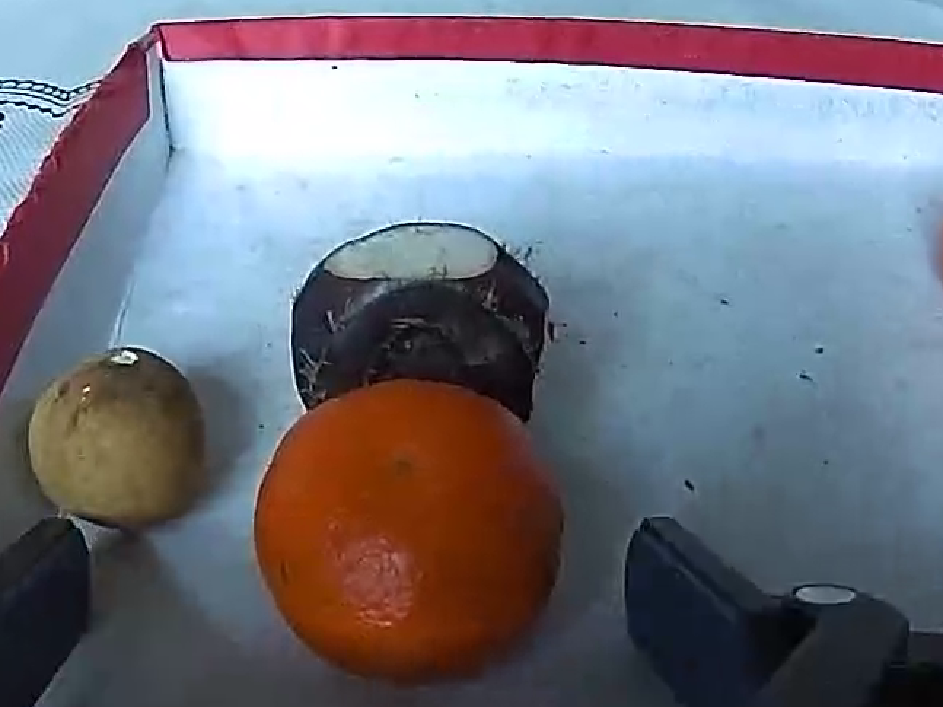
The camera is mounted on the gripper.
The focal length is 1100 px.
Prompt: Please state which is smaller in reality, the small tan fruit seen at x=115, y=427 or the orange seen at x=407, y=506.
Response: small tan fruit

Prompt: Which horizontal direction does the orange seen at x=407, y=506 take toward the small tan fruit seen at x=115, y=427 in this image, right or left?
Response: left

